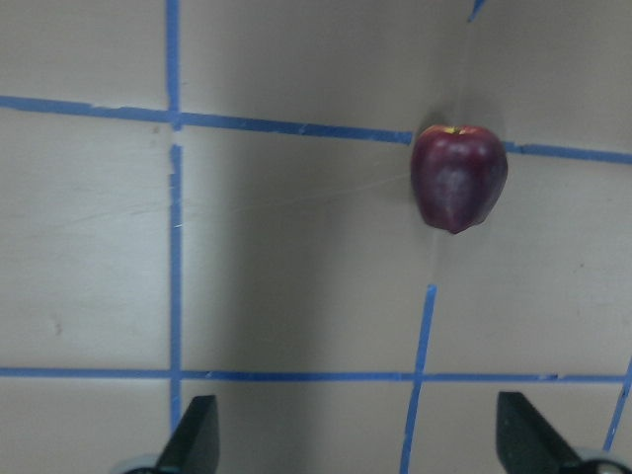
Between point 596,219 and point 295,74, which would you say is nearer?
point 295,74

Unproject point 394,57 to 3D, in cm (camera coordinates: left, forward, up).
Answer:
(-6.3, 38.1, 15.1)

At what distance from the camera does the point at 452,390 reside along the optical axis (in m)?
0.480

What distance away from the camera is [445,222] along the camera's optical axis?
370 mm

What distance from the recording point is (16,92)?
0.354 meters

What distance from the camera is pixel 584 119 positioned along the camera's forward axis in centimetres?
41.6

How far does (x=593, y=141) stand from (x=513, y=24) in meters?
0.134

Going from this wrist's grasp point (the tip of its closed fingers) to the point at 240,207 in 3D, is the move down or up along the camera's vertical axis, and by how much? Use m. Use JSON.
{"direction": "up", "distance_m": 0.085}

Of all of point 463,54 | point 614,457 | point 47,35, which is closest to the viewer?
point 47,35

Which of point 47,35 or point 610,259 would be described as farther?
point 610,259

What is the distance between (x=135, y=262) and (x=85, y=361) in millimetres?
110

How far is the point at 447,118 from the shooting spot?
401 mm

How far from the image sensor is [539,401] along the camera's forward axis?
1.633 ft

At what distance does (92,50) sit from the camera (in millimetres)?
352

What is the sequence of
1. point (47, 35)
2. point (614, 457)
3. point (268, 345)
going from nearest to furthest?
point (47, 35) < point (268, 345) < point (614, 457)

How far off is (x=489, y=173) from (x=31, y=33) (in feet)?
1.192

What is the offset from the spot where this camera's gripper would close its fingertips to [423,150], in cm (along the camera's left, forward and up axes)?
(-6.9, 19.9, 12.7)

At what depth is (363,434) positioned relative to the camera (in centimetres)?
48.2

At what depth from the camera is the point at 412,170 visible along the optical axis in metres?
0.371

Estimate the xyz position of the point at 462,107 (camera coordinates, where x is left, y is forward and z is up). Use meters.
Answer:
(-0.126, 0.400, 0.115)

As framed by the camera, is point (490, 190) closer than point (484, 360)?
Yes

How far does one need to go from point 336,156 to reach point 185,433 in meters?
0.307

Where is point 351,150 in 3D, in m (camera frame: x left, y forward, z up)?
(-0.028, 0.398, 0.077)

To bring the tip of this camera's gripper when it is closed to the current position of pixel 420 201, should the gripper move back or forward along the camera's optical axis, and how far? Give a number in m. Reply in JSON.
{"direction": "forward", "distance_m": 0.212}

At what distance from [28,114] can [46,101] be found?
18mm

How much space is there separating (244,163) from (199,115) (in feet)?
0.172

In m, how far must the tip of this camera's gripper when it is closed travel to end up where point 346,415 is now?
0.337
